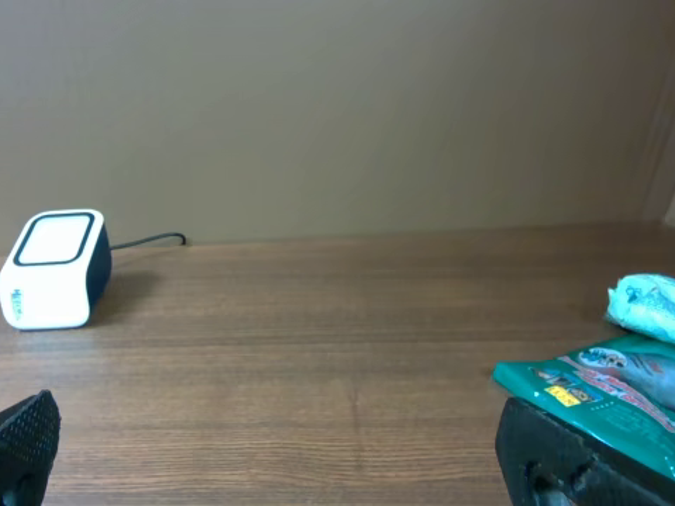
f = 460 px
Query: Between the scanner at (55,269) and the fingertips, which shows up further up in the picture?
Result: the scanner at (55,269)
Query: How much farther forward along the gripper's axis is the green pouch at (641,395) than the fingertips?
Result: ~187 mm
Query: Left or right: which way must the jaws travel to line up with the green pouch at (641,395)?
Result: right
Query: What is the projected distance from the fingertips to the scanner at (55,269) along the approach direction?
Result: ~331 mm
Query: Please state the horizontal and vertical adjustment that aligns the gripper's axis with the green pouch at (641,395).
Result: 265 mm right, then 163 mm down
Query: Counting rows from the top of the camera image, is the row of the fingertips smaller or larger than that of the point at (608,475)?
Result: smaller
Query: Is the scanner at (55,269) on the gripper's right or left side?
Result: left
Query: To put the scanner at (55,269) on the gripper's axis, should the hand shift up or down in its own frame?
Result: down
